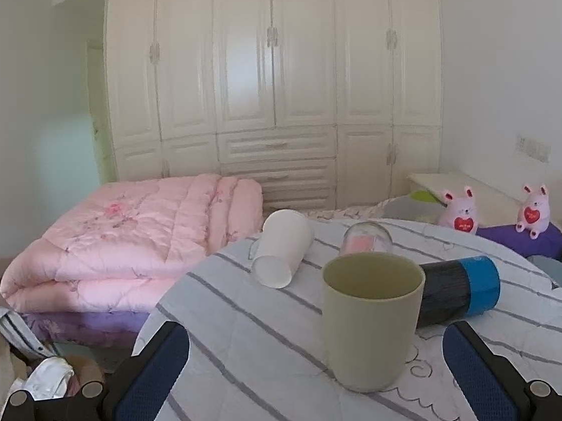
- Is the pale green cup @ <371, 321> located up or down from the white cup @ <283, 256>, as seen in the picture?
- Down
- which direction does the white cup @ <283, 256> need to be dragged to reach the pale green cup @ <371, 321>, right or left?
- Right
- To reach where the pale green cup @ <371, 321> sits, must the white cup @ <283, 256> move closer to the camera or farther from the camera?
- Closer
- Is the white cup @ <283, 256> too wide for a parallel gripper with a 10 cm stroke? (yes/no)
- No
